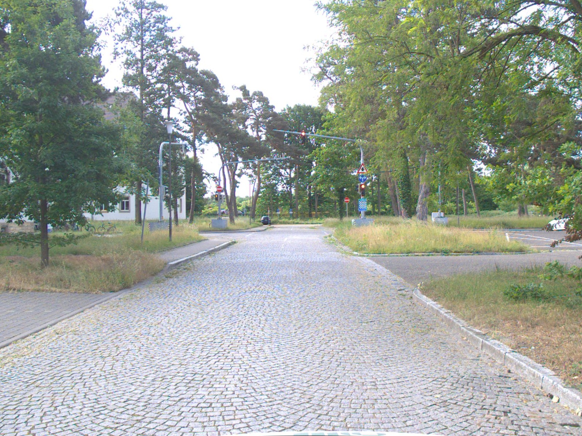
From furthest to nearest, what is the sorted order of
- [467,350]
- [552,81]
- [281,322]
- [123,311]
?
[552,81] → [123,311] → [281,322] → [467,350]

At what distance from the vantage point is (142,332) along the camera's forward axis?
7.98 metres

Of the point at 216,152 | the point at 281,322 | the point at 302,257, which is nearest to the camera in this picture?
the point at 281,322

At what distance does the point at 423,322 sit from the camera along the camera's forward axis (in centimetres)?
867

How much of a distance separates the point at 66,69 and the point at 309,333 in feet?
34.4

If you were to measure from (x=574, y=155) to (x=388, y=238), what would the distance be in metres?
19.1

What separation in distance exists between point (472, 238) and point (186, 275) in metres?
12.9

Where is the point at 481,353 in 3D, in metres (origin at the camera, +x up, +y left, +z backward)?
(-1.52, -2.24, -6.83)

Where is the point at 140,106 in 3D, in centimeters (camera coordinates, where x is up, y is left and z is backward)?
(980, 1389, -5460)

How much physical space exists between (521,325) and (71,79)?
479 inches

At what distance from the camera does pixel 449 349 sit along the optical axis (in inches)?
301

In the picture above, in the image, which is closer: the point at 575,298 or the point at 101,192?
the point at 575,298

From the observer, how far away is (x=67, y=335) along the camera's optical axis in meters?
8.24

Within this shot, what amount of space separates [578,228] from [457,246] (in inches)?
578

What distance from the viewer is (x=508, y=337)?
6906 mm

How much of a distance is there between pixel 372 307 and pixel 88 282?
6.81 meters

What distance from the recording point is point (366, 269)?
55.9 feet

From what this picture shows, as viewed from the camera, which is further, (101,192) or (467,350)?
(101,192)

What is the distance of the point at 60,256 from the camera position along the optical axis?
1711 cm

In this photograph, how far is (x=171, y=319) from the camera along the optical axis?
892 cm

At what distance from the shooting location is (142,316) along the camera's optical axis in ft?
30.6

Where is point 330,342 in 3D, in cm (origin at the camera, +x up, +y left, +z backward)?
(-144, -47, -711)

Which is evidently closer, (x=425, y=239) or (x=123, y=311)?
(x=123, y=311)
